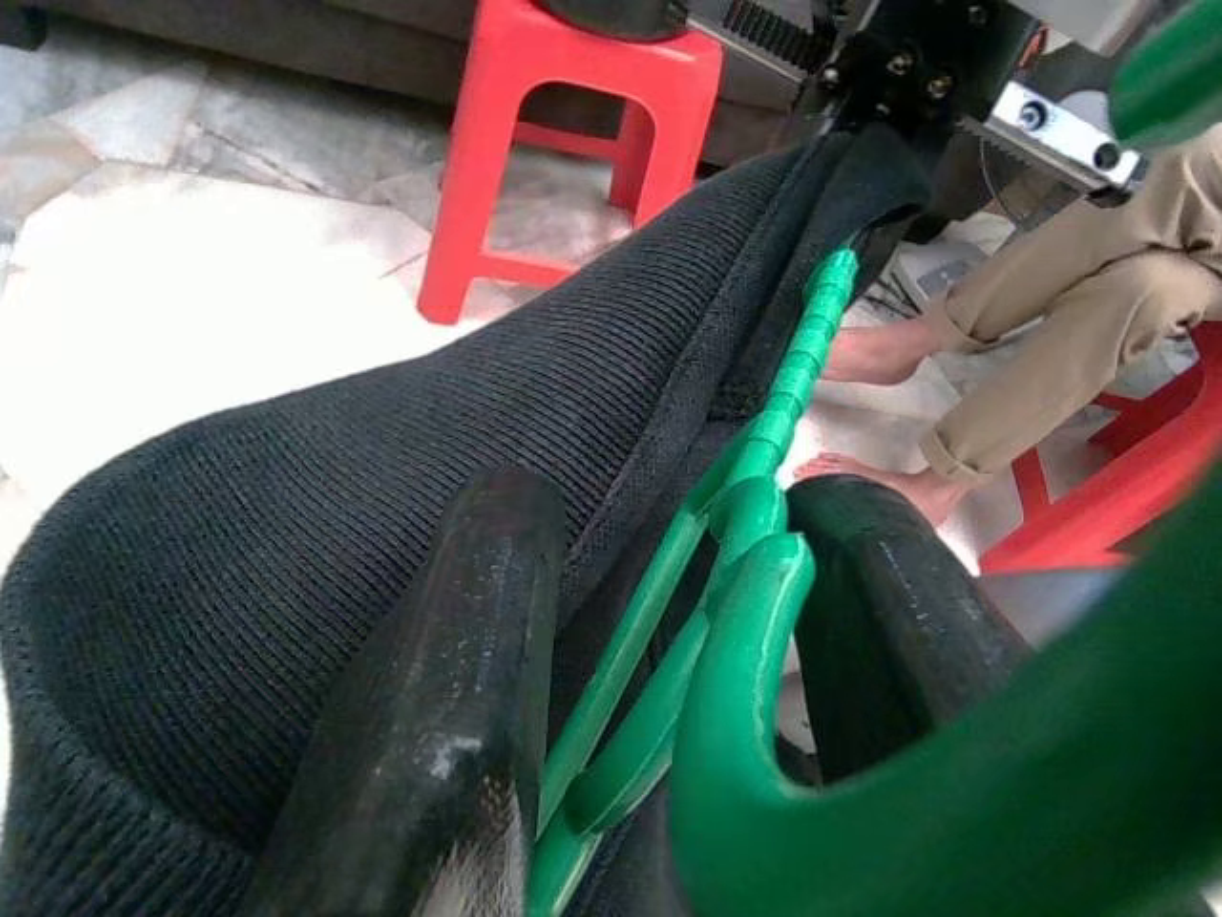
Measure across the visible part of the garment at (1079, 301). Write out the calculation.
Physical size ≈ 17.6 cm
Endpoints: (1033, 234), (1124, 366)
Apparent size = √((1124 − 1033)² + (366 − 234)²) = 160 px
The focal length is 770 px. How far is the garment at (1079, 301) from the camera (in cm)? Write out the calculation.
Distance from the camera = focal length × physical size ÷ apparent size = 770 × 17.6 ÷ 160 = 84.7 cm
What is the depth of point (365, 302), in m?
0.999
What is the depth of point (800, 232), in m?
0.144
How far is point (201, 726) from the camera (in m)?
0.081
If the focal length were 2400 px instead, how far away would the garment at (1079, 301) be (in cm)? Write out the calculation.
Distance from the camera = focal length × physical size ÷ apparent size = 2400 × 17.6 ÷ 160 = 264.0 cm
